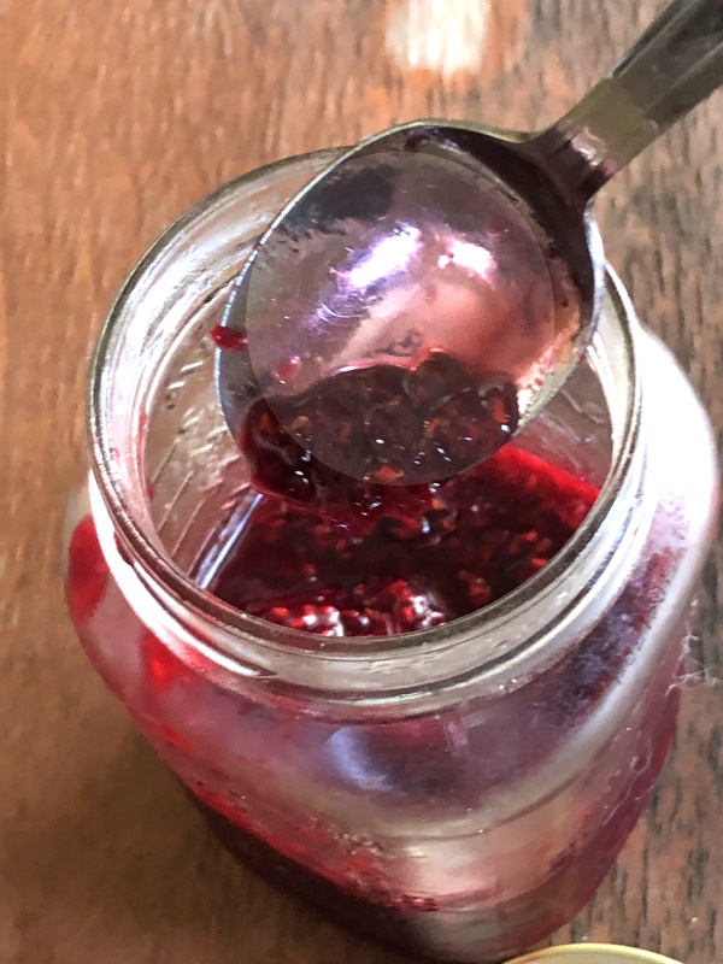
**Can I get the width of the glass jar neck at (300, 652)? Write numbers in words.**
seventy-six millimetres

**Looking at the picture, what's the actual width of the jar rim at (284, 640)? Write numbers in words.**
sixty-eight millimetres

